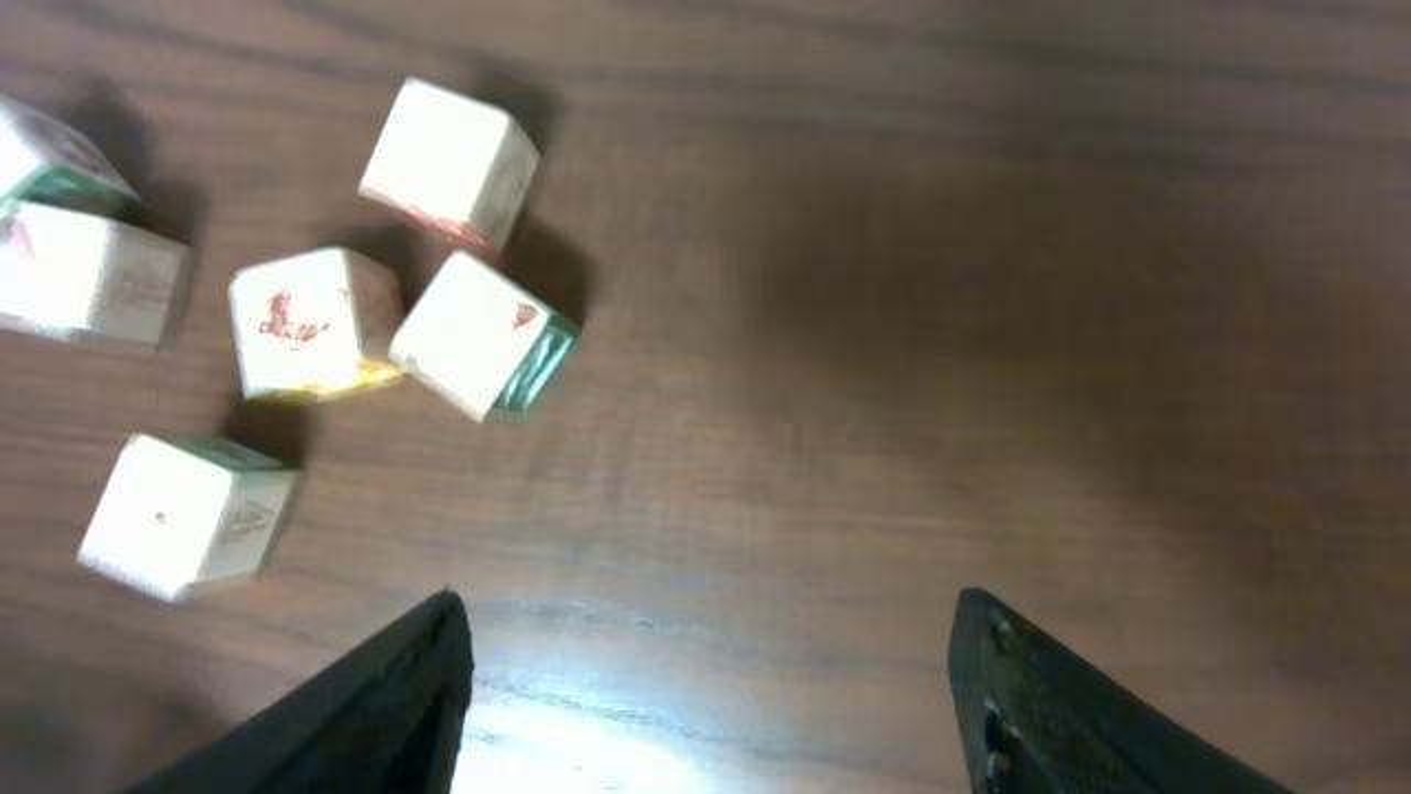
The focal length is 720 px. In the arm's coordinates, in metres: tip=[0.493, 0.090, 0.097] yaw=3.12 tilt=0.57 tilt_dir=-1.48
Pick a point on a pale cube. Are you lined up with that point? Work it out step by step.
Pale cube: at (199, 492)
Spot straight below the gripper: (727, 571)
Gap right in the image ~ -0.132 m
Gap up in the image ~ 0.020 m
Image right, in the arm's axes = (cos(yaw), sin(yaw)) = (cos(3.12), sin(3.12)) = (-1.000, 0.022)
Image up, in the arm's axes = (-sin(yaw), cos(yaw)) = (-0.022, -1.000)
Move = gap right * image right + gap up * image up = -0.132 * (-1.000, 0.022) + 0.020 * (-0.022, -1.000) = (0.132, -0.023) m
New position = tip + move = (0.493, 0.090) + (0.132, -0.023) = (0.625, 0.067) m
Distance to move = sqrt(0.132**2 + (-0.023)**2) = 0.134 m
Lined up (within 0.02 m)? 0.134 >= 0.02, so no
